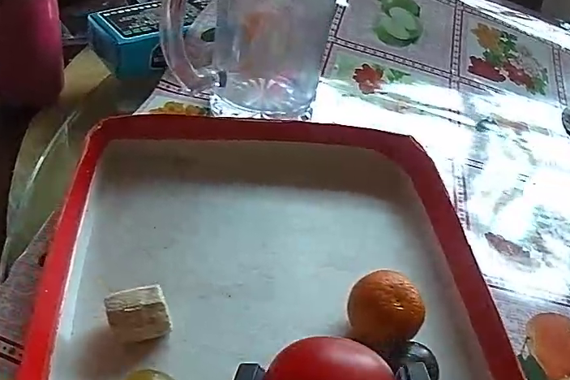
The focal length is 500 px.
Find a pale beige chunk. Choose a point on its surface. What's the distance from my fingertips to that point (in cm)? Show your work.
Where the fingertips would meet: pixel (328, 379), depth ≈ 13.1 cm
Pale beige chunk: pixel (138, 313), depth ≈ 20.0 cm
Ahead = object depth - fingertip depth = 20.0 - 13.1 = 6.9 cm
Right of the fingertips ≈ -8.1 cm
Down from the fingertips ≈ -0.8 cm
Straight-line distance = √(ahead² + right² + down²) = √(6.9² + (-8.1)² + (-0.8)²) = 10.7 cm
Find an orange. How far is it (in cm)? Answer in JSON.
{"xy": [387, 309], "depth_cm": 22.0}
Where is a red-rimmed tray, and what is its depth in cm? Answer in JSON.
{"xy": [458, 220], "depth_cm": 27.0}
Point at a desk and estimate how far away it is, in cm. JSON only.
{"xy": [516, 105], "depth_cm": 44.6}
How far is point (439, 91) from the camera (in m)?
0.433
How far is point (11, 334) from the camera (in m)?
0.201
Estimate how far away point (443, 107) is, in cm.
42.1
